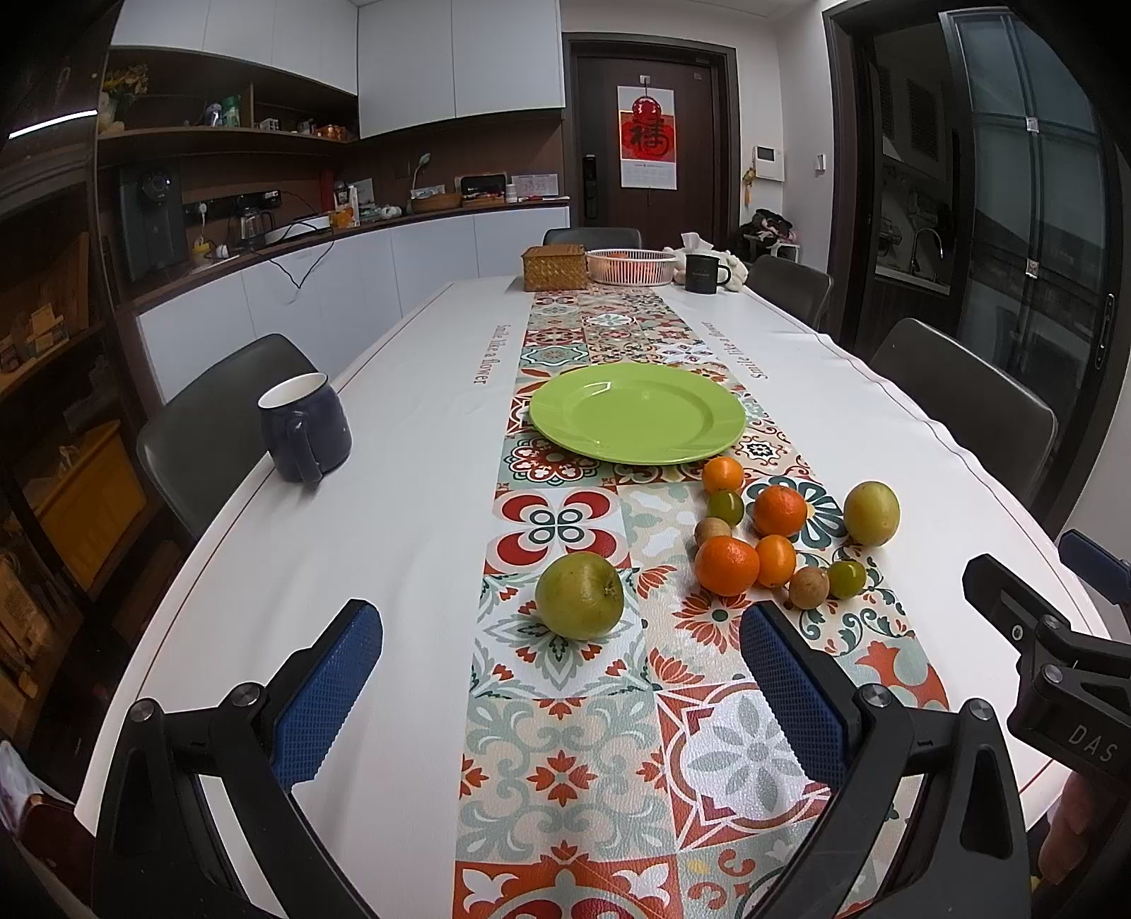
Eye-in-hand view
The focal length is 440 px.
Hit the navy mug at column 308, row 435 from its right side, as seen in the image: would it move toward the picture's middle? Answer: no
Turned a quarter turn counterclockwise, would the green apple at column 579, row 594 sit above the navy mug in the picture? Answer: yes
